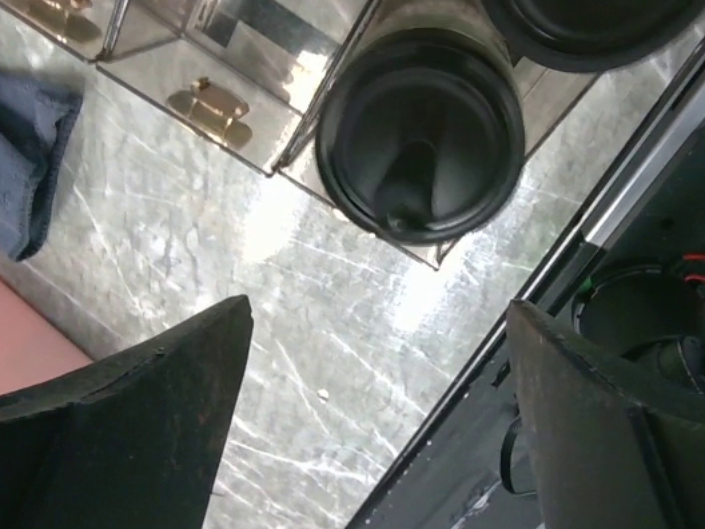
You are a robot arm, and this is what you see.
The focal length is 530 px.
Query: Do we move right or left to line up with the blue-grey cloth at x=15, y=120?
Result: Hmm, left.
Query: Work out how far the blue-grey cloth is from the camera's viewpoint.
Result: It's about 282 mm away.
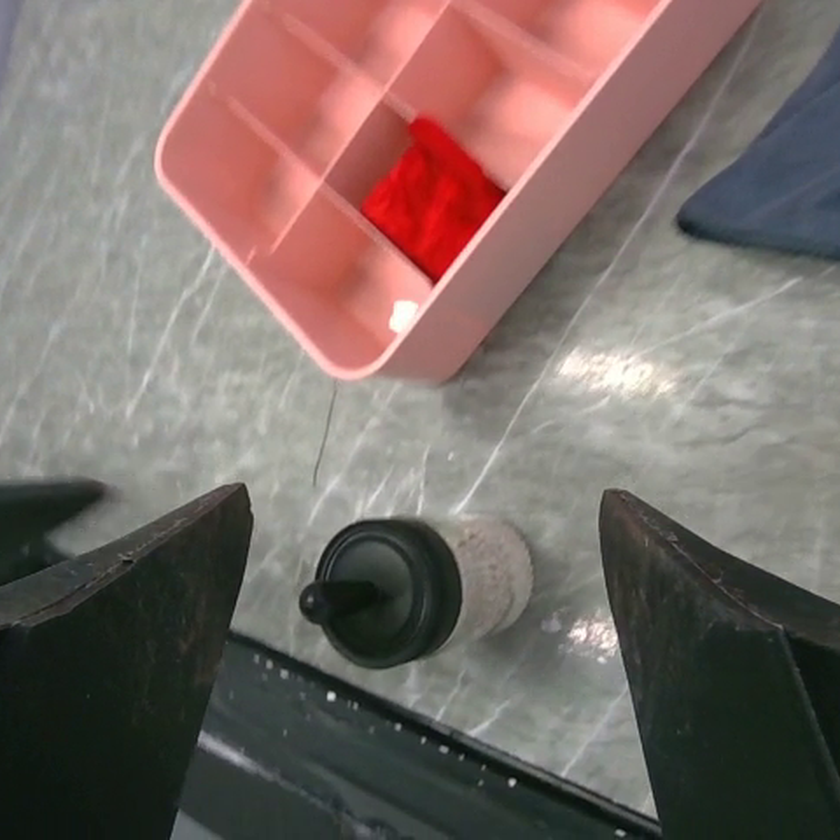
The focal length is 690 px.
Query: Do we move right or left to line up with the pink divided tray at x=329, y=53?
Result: Hmm, left.
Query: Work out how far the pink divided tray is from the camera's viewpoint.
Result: It's about 404 mm away.
